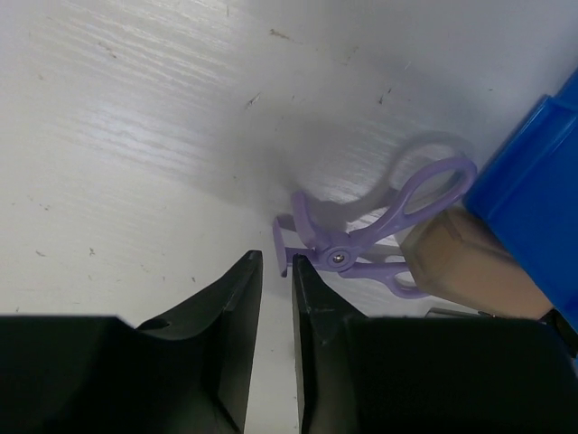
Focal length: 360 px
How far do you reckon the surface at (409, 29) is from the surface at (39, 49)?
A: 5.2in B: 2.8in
A
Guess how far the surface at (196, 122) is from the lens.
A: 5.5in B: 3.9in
A
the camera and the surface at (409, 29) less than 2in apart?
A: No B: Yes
A
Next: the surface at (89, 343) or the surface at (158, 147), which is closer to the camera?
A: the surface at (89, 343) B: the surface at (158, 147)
A
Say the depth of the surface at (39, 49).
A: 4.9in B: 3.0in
A
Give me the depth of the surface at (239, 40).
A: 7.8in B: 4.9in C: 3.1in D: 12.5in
B
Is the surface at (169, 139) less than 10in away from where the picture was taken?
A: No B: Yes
B
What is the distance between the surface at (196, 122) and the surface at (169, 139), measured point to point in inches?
0.5in
